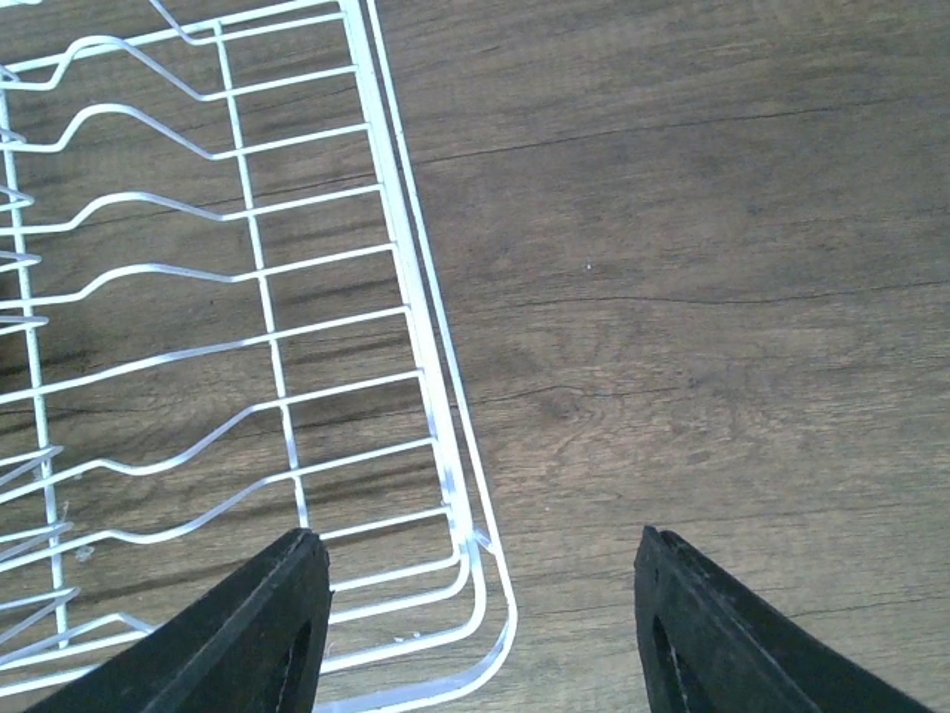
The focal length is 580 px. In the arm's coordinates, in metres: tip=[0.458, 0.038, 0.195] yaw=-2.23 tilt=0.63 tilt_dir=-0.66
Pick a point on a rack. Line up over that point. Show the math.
Rack: pixel (51, 645)
Spot straight below the gripper: (481, 504)
Gap right in the image ≈ -0.193 m
Gap up in the image ≈ -0.062 m
Image right, in the arm's axes = (cos(yaw), sin(yaw)) = (cos(-2.23), sin(-2.23)) = (-0.612, -0.790)
Image up, in the arm's axes = (-sin(yaw), cos(yaw)) = (0.790, -0.612)
Move = gap right × image right + gap up × image up = -0.193 × (-0.612, -0.790) + (-0.062) × (0.790, -0.612) = (0.069, 0.190) m
Goal = tip + move = (0.458, 0.038) + (0.069, 0.190) = (0.527, 0.228) m
Distance to move = √(0.069² + 0.190²) = 0.202 m
Lined up before moving (within 0.02 m)? 0.202 ≥ 0.02, so no
